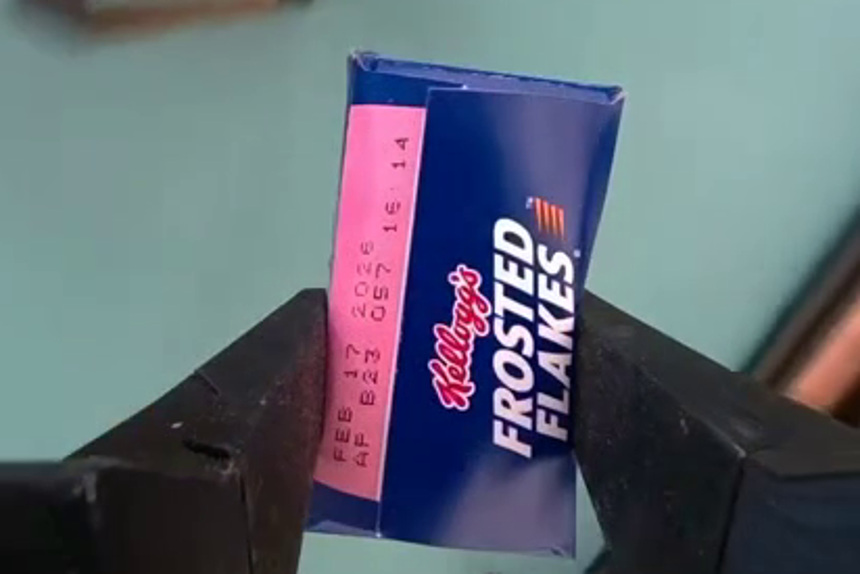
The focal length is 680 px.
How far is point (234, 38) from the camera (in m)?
0.288
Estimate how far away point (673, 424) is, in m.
0.069
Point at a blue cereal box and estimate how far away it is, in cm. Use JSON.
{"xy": [476, 157], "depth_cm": 9.7}
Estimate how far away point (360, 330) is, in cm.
9.7
